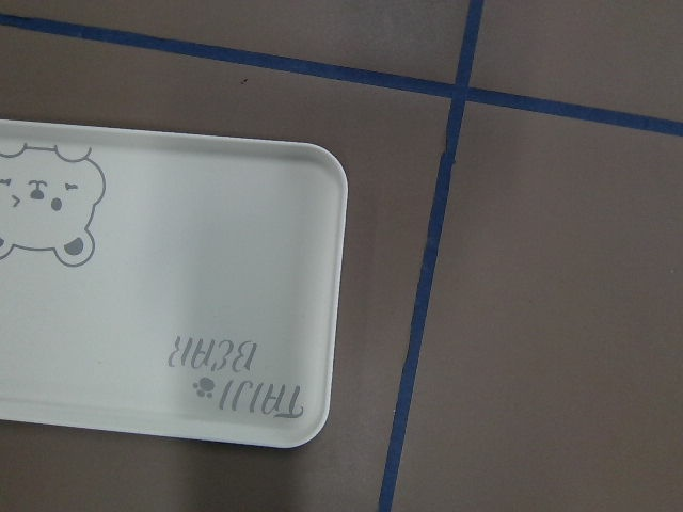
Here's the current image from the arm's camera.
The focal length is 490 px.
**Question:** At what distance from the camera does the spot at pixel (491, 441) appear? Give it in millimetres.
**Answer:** 369 mm

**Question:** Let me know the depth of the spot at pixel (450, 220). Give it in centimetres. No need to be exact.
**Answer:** 37 cm

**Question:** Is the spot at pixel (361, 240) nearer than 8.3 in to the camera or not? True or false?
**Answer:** false

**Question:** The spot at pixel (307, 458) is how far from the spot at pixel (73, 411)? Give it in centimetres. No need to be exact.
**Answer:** 18 cm

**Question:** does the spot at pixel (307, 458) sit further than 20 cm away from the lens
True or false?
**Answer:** true

